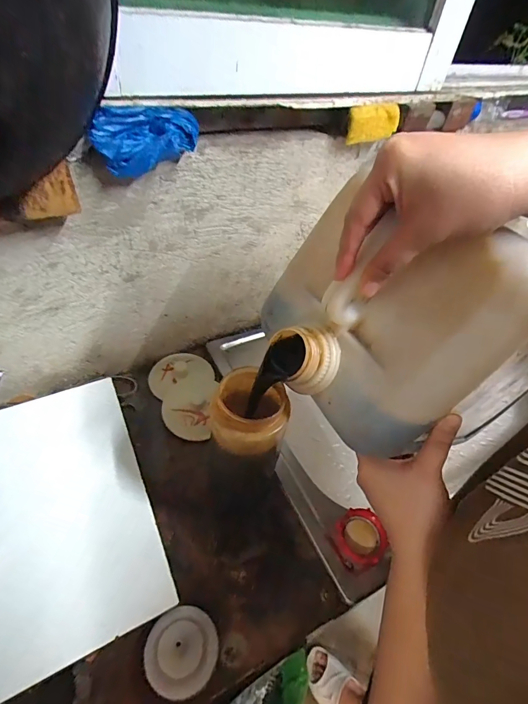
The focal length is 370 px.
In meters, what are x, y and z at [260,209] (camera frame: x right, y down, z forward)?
(-0.005, -0.191, 0.494)

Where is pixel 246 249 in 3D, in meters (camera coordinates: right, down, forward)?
(-0.026, -0.146, 0.527)

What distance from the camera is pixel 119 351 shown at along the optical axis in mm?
538

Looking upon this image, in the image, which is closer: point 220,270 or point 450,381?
point 450,381

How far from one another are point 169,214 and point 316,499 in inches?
15.32

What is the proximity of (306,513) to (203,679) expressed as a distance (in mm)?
184

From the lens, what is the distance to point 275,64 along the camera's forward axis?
0.415 meters

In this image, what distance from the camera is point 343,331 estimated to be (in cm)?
30.2

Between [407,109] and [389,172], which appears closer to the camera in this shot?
[389,172]

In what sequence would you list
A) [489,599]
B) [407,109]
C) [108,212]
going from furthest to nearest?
[407,109] > [108,212] > [489,599]

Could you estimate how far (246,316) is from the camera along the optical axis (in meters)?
0.624

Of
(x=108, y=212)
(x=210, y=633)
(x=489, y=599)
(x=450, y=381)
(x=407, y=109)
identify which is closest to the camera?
(x=489, y=599)

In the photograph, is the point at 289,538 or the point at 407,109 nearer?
the point at 289,538

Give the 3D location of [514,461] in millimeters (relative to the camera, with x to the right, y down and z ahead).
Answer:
(172, 75, 252)

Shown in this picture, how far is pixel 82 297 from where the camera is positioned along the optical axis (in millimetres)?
458

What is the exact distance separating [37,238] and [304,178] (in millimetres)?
332

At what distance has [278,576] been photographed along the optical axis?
1.301ft

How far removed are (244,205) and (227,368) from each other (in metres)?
0.241

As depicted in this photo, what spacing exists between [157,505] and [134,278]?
0.280 metres

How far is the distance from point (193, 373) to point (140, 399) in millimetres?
84

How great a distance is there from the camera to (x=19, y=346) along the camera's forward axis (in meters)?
0.461

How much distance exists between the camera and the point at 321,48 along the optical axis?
415 millimetres

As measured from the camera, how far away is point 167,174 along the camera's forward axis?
409 millimetres
